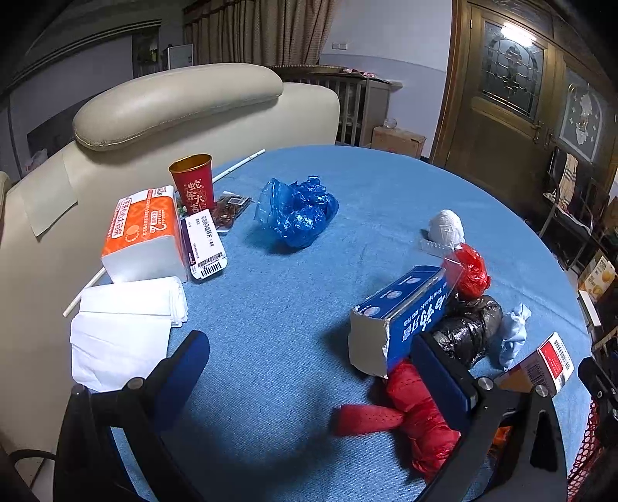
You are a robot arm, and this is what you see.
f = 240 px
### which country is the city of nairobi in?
nairobi is in kenya.

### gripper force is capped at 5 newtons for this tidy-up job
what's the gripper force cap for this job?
5 newtons

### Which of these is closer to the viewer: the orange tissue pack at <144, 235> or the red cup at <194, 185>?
The orange tissue pack

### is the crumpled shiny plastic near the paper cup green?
no, the crumpled shiny plastic near the cup is blue.

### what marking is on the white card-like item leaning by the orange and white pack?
it has a black barcode printed near its lower end.

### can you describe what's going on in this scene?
a round table with a blue covering holds a scatter of things, including crumpled plastic bags, boxes, a red cup and a folded white cloth. two dark gripper fingers reach in from the bottom of the view. behind the table there's a cream padded seat, a curtain and a wooden door.

